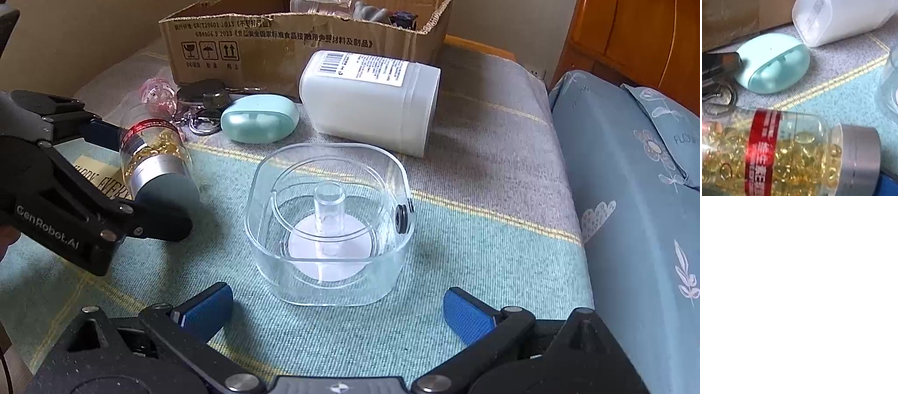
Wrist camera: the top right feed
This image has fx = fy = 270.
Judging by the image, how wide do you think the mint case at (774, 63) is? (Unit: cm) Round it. 5 cm
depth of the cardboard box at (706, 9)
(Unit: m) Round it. 0.19 m
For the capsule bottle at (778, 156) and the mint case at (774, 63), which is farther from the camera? The mint case
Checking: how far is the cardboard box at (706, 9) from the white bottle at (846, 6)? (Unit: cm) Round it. 10 cm
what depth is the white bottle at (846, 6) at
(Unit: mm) 180 mm
